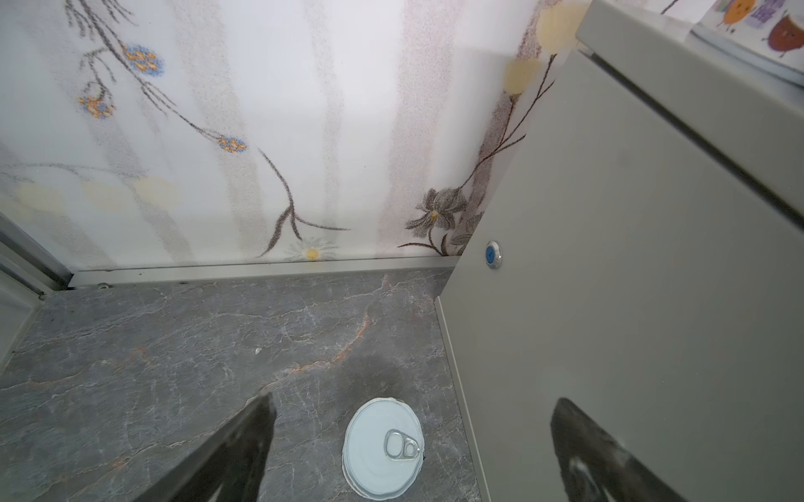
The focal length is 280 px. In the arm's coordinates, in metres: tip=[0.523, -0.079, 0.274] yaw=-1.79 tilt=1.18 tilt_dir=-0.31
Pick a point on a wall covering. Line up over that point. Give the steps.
Wall covering: at (213, 131)
Spot straight below the gripper: (360, 466)
Gap right in the image: about -0.181 m
Gap up in the image: about 0.245 m
Image right, in the arm's axes = (cos(yaw), sin(yaw)) = (cos(-1.79), sin(-1.79)) = (-0.217, -0.976)
Image up, in the arm's axes = (-sin(yaw), cos(yaw)) = (0.976, -0.217)
Move = gap right * image right + gap up * image up = -0.181 * (-0.217, -0.976) + 0.245 * (0.976, -0.217) = (0.278, 0.123) m
New position = tip + move = (0.523, -0.079) + (0.278, 0.123) = (0.801, 0.044) m
Distance to move = sqrt(0.278^2 + 0.123^2) = 0.304 m
Lined up already (within 0.02 m)? 0.304 >= 0.02, so no
